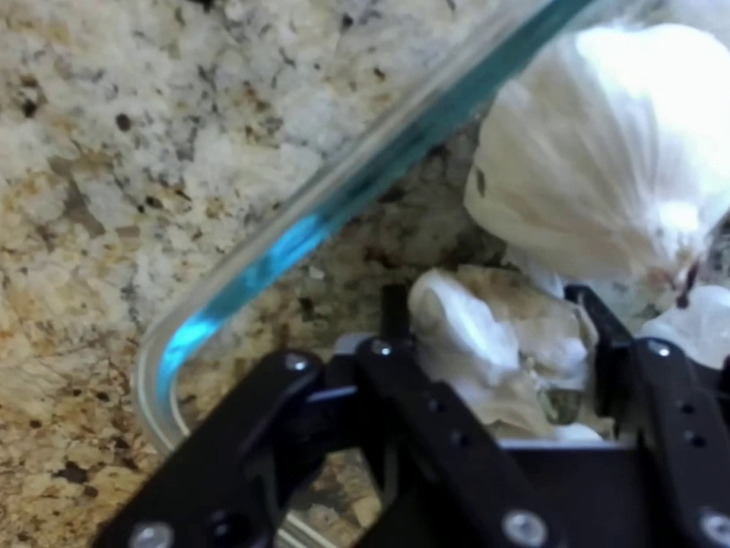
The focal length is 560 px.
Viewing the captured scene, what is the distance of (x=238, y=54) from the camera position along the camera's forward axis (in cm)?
14.7

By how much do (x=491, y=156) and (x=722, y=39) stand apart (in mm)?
71

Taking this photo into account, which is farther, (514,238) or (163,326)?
(163,326)

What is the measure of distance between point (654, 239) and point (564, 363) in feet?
0.141

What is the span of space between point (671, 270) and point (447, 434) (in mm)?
62

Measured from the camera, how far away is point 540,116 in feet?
0.381

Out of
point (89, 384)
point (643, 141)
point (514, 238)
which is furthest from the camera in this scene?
point (89, 384)

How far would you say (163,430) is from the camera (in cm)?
20.4

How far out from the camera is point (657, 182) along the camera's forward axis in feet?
0.355

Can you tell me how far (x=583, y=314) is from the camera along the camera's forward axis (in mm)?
145

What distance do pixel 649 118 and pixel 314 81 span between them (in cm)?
8.3

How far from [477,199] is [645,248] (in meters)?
0.040

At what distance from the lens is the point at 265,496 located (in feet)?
0.314

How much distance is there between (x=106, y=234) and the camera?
0.172 metres

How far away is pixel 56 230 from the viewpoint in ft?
0.564

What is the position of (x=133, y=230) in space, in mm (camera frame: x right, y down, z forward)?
(-70, -13, 171)

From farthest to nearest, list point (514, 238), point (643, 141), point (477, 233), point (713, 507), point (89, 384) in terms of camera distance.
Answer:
point (89, 384)
point (477, 233)
point (514, 238)
point (643, 141)
point (713, 507)

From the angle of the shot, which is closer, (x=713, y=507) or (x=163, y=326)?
(x=713, y=507)

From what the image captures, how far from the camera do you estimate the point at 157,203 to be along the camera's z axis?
16.6cm

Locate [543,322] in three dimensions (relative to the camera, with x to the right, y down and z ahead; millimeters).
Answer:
(47, 13, 144)

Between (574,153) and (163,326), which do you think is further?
(163,326)

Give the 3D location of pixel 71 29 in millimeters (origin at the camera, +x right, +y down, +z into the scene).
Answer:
(-75, -63, 146)

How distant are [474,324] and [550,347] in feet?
0.068
